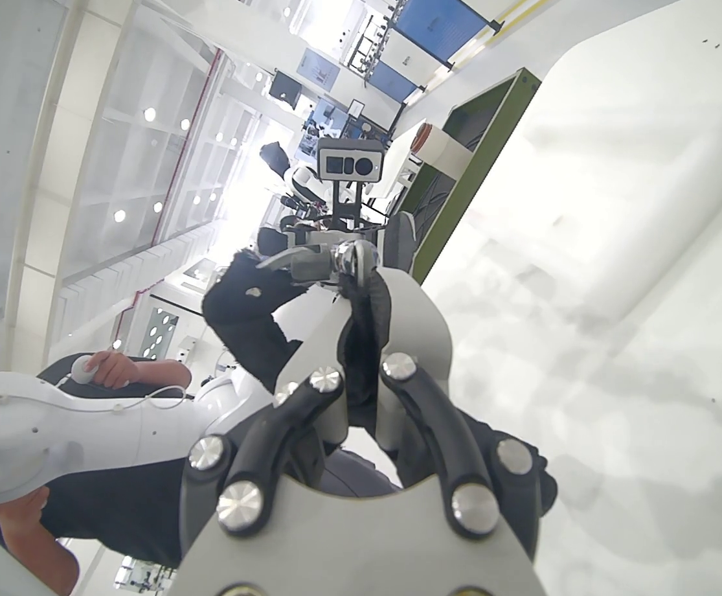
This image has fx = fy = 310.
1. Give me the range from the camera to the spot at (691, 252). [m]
0.21 m.
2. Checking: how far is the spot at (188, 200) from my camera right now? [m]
6.40 m.
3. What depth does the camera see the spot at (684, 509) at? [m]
0.16 m.
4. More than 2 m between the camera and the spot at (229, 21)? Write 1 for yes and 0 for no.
1
